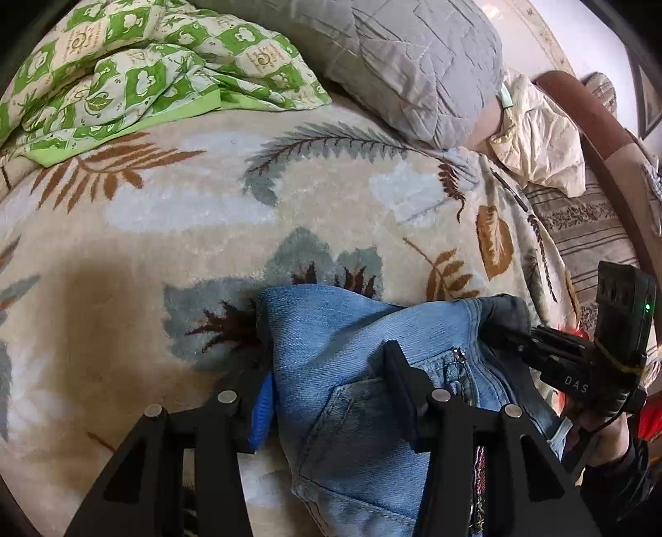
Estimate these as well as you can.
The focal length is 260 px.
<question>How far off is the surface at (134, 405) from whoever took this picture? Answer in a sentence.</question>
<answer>Measured from the camera, the surface at (134, 405) is 8.4 cm away.</answer>
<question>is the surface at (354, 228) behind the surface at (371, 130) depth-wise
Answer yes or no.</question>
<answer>no</answer>
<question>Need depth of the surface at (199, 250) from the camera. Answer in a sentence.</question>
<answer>The z-distance from the camera to the surface at (199, 250) is 13.2 cm.</answer>
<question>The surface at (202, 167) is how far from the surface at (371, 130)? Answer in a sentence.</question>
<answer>From the surface at (371, 130) to the surface at (202, 167) it is 22.0 cm.</answer>
